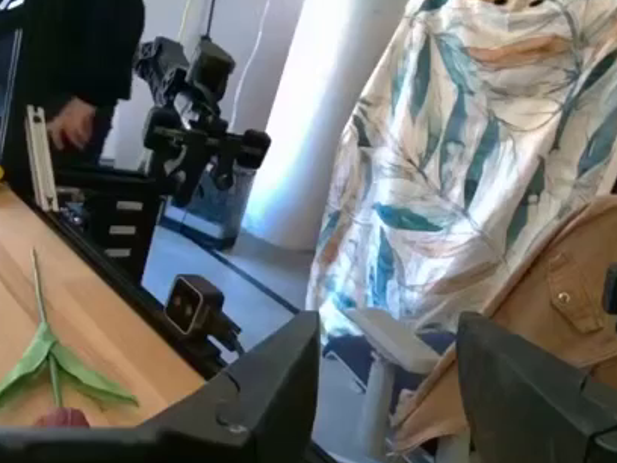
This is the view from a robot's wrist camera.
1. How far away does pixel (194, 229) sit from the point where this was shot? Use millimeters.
2681 millimeters
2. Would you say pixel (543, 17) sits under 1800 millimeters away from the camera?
yes
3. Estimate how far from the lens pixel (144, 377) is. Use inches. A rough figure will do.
16 inches
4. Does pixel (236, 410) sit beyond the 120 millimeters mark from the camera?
no
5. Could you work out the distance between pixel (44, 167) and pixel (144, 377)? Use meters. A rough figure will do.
0.40 meters
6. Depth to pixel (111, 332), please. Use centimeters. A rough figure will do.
46 centimeters
